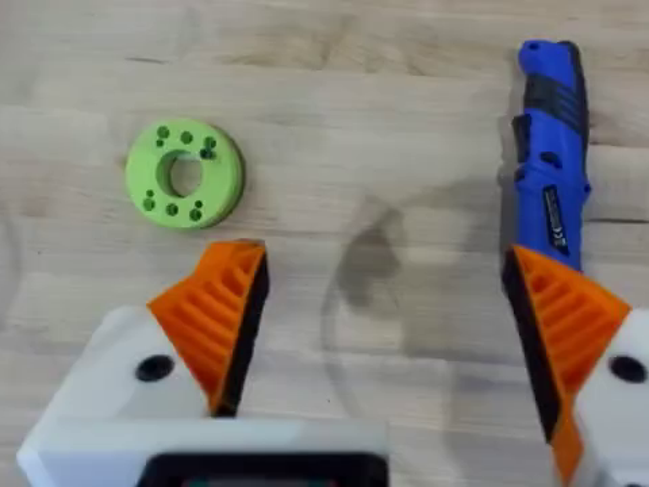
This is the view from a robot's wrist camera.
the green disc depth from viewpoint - 0.386 m.
